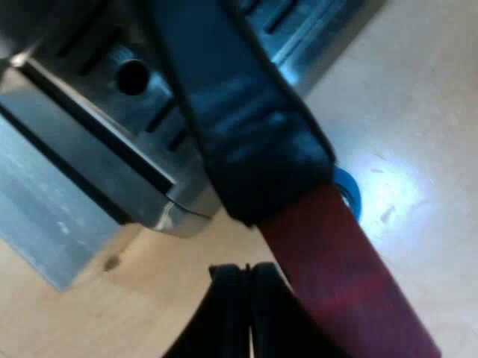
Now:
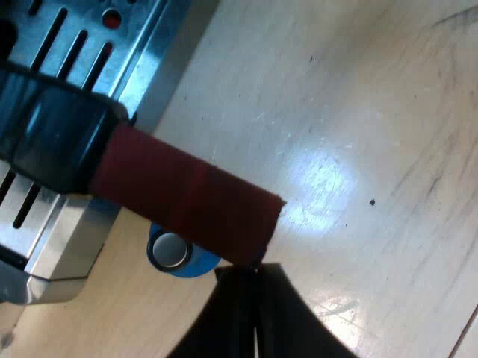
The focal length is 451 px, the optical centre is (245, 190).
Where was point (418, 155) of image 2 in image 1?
out of view
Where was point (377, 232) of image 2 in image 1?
out of view
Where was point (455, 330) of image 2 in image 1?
out of view
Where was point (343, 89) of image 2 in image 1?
out of view
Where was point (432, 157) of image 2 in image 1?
out of view
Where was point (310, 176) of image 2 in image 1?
out of view
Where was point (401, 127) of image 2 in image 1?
out of view
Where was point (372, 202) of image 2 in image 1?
out of view
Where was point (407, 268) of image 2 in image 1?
out of view
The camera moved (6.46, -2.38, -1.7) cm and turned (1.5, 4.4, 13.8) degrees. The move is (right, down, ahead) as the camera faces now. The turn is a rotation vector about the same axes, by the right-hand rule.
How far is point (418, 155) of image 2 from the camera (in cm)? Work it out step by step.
In image 1: out of view, so can't triangulate
Estimated depth ≈ 30.7 cm
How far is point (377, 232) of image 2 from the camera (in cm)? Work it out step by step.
In image 1: out of view, so can't triangulate
Estimated depth ≈ 30.6 cm
